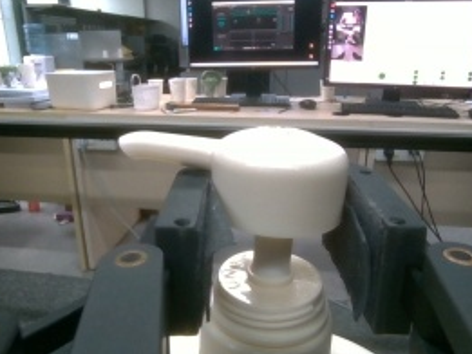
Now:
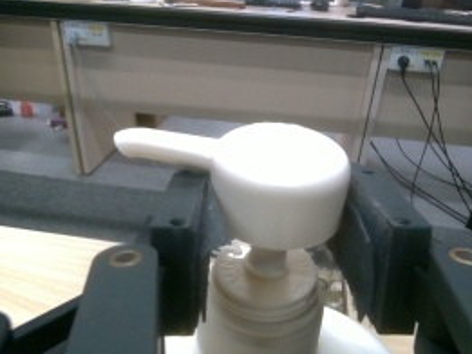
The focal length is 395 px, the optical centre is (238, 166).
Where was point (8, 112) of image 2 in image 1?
[16, 208]
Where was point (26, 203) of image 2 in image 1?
[31, 303]
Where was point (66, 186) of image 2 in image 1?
[71, 284]
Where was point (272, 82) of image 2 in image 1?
hidden
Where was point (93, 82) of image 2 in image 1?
[99, 181]
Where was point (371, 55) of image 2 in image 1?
[358, 147]
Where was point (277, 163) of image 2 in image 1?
moved
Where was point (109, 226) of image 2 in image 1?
hidden
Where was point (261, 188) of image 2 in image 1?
moved
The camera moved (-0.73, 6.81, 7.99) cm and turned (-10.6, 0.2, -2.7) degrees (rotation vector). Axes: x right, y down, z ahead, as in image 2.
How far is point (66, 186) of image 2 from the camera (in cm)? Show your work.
Same point in image 1: (71, 284)
Lens distortion: small
Without the rotation = (71, 284) rotated by (10.6, -0.2, 2.7) degrees = (72, 200)
Shift in y = 200 − 186 = 14 px
Pixels from centre = 200 − 166 = 34 px
Depth = (focal length × move down − pixels from centre × move ahead) / shift = (395 × 6.81 − 34 × 7.99) / 14 = (2689.95 − 271.66) / 14 = 2418.29 / 14 = 172.7 cm
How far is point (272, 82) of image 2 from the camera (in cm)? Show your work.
Same point in image 1: hidden, so can't triangulate
Depth by eye ≈ 148.7 cm
